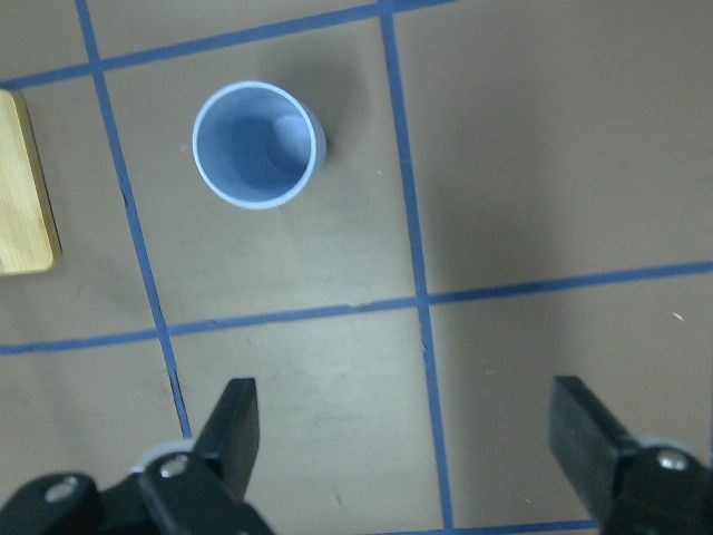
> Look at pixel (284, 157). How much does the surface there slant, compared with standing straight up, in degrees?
87 degrees
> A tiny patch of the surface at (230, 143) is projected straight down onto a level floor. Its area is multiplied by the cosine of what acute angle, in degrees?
84 degrees
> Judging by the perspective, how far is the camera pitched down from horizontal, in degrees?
75 degrees
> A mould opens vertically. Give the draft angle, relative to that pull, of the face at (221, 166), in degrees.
4 degrees
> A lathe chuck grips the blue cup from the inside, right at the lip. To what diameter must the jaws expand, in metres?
0.073 metres
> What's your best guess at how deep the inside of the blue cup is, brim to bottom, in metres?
0.104 metres
